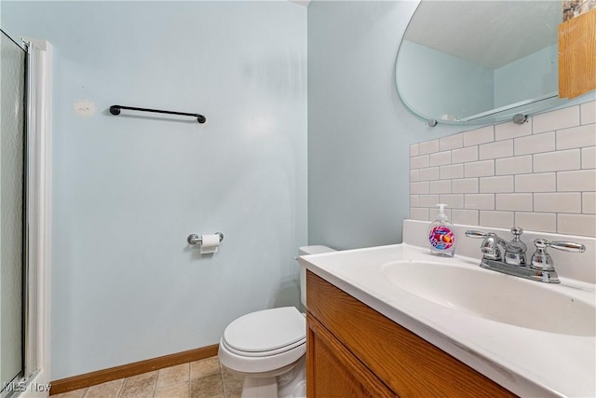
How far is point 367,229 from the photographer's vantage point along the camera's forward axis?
1.19 m

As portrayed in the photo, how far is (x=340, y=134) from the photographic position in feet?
4.60

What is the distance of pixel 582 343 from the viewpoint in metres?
0.32

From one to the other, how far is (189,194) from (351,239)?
3.31 feet

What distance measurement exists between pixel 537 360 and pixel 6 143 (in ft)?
6.00

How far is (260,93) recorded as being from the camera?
1.63 meters

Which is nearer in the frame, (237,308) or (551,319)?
(551,319)

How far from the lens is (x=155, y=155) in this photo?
1394 millimetres

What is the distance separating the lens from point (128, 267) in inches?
52.9

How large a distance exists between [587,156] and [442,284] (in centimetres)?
44

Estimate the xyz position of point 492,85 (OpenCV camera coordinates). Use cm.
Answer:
(61, -35, 74)

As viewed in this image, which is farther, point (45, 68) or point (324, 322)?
point (45, 68)

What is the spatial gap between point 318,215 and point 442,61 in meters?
1.05

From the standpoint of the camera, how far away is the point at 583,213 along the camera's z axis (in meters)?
0.55

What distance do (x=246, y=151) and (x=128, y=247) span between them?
35.2 inches

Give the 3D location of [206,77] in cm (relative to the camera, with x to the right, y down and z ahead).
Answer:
(-58, -77, 150)

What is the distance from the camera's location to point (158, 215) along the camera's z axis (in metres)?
1.40

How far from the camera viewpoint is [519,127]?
66 centimetres

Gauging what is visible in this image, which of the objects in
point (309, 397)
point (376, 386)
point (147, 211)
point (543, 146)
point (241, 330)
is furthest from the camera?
point (147, 211)

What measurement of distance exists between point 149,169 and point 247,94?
0.78m

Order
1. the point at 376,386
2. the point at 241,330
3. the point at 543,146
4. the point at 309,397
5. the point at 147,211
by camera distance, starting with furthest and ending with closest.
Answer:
the point at 147,211, the point at 241,330, the point at 309,397, the point at 543,146, the point at 376,386

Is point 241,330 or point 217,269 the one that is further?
point 217,269

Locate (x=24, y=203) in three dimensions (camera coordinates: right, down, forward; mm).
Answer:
(-1332, 23, 1150)
